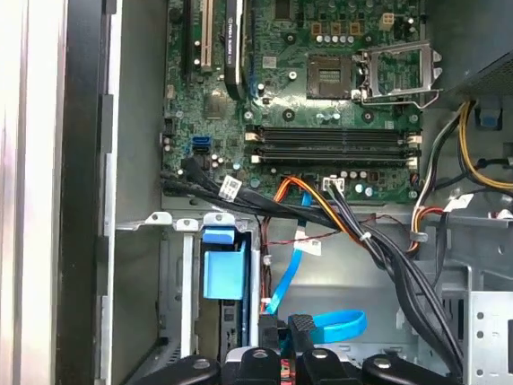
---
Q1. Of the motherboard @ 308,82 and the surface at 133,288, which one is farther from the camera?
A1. It's the motherboard @ 308,82.

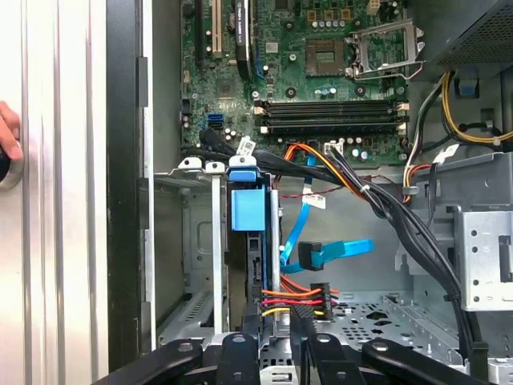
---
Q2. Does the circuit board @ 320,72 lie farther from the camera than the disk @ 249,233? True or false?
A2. True

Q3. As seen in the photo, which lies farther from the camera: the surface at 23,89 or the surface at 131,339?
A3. The surface at 23,89, it's more distant.

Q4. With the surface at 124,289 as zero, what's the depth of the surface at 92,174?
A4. It's 18.3 centimetres farther away.

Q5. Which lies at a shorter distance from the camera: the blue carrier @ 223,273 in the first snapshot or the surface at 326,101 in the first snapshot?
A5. The blue carrier @ 223,273 in the first snapshot, it seems.

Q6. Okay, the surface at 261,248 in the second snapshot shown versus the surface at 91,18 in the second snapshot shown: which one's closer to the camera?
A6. That would be the surface at 261,248 in the second snapshot shown.

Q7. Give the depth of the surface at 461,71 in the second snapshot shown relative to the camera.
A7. About 32.6 centimetres.

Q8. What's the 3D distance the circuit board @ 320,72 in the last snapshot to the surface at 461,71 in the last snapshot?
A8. Close to 14.3 centimetres.

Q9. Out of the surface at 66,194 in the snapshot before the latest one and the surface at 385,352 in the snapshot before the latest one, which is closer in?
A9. The surface at 66,194 in the snapshot before the latest one is closest.

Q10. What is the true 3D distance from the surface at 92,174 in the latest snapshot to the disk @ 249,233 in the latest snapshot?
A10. Around 25.4 centimetres, point to point.

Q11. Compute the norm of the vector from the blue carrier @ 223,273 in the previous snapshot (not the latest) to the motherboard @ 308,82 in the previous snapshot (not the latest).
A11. approx 21.6 centimetres

